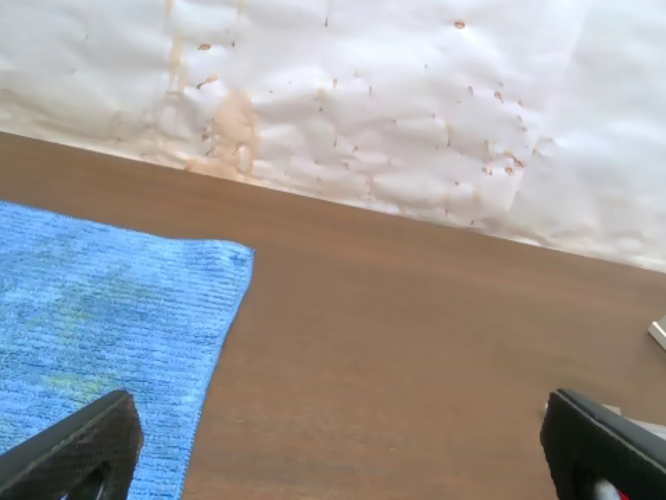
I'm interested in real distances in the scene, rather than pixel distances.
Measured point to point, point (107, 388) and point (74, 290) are 4.2 inches apart.
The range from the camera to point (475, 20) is 20.8 inches.
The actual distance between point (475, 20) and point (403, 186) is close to 8.5 inches.
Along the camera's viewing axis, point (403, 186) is 24.3 inches out.
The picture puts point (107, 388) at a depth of 11.2 inches.
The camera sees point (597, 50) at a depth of 21.3 inches.
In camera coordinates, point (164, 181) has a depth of 22.0 inches.
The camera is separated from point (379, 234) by 22.2 inches.
